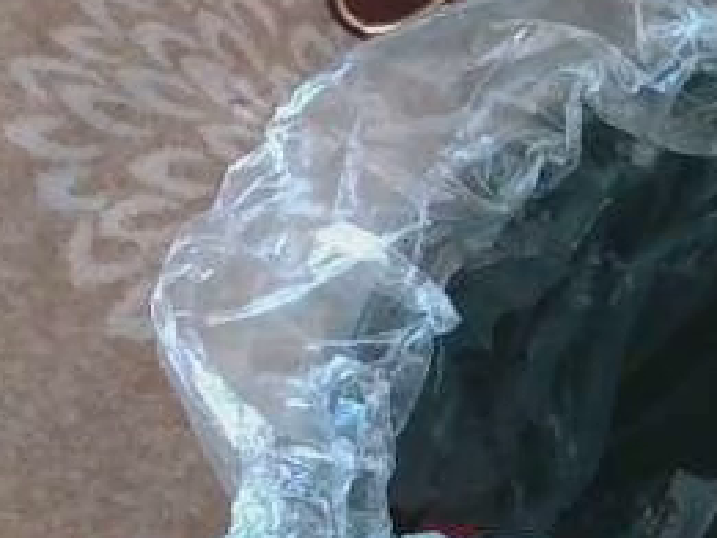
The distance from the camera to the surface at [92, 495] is 49 centimetres.
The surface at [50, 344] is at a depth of 53 centimetres.
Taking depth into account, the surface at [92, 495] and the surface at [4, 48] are 29 centimetres apart.
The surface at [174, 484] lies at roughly 52 centimetres from the camera.
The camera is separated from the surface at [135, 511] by 50 centimetres.
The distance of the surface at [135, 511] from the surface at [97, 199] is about 19 centimetres.
